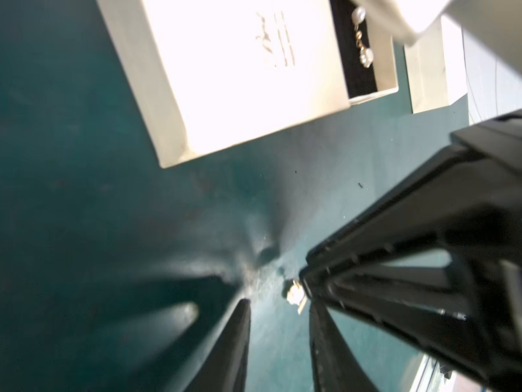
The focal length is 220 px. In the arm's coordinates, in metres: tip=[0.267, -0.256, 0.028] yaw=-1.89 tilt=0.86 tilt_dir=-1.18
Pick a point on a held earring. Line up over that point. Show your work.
Held earring: pixel (295, 295)
Where the gripper would land: (259, 301)
Gap right in the image ≈ 0.023 m
Gap up in the image ≈ -0.002 m
Image right, in the arm's axes = (cos(yaw), sin(yaw)) = (cos(-1.89), sin(-1.89)) = (-0.314, -0.949)
Image up, in the arm's axes = (-sin(yaw), cos(yaw)) = (0.949, -0.314)
Move = gap right * image right + gap up * image up = 0.023 * (-0.314, -0.949) + (-0.002) * (0.949, -0.314) = (-0.009, -0.021) m
New position = tip + move = (0.267, -0.256) + (-0.009, -0.021) = (0.258, -0.277) m
Distance to move = sqrt((-0.009)^2 + (-0.021)^2) = 0.023 m
Lined up already (within 0.02 m)? 0.023 >= 0.02, so no
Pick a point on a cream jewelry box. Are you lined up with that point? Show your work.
Cream jewelry box: pixel (242, 67)
Where the gripper would land: (259, 301)
Gap right in the image ≈ -0.031 m
Gap up in the image ≈ 0.082 m
Image right, in the arm's axes = (cos(yaw), sin(yaw)) = (cos(-1.89), sin(-1.89)) = (-0.314, -0.949)
Image up, in the arm's axes = (-sin(yaw), cos(yaw)) = (0.949, -0.314)
Move = gap right * image right + gap up * image up = -0.031 * (-0.314, -0.949) + 0.082 * (0.949, -0.314) = (0.088, 0.004) m
New position = tip + move = (0.267, -0.256) + (0.088, 0.004) = (0.355, -0.252) m
Distance to move = sqrt(0.088^2 + 0.004^2) = 0.088 m
Lined up (within 0.02 m)? 0.088 >= 0.02, so no
